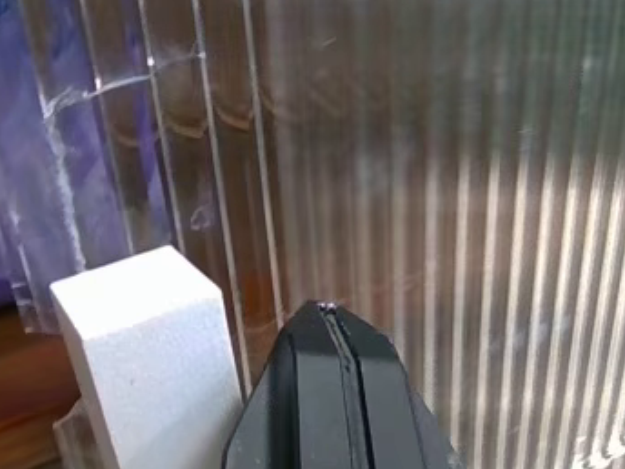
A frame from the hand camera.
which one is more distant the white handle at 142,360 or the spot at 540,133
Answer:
The spot at 540,133.
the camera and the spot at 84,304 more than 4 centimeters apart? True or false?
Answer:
True.
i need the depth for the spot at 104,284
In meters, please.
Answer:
About 0.094 meters.
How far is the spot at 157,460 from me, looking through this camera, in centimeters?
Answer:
About 8.7 centimeters.
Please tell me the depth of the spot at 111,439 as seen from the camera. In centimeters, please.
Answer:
About 8.5 centimeters.
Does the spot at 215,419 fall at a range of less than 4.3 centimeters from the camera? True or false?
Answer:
False.
